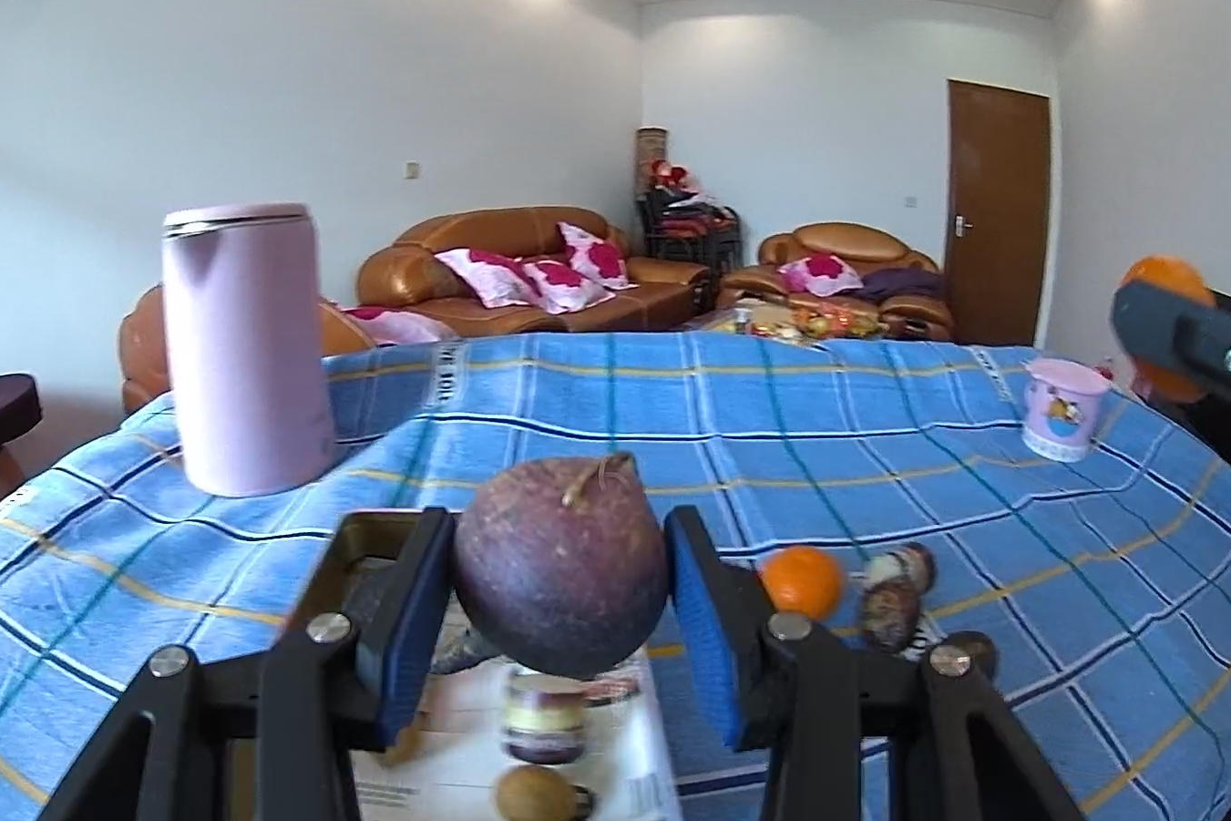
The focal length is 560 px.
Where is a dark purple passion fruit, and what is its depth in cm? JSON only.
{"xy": [561, 568], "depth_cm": 9.3}
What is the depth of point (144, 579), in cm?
25.3
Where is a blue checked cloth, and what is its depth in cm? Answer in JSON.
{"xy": [847, 413], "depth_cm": 48.4}
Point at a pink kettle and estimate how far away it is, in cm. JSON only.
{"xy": [247, 349], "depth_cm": 34.9}
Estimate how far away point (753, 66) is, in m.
3.795
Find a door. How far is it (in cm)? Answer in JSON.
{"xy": [998, 212], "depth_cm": 306.1}
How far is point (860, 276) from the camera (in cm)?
324.9
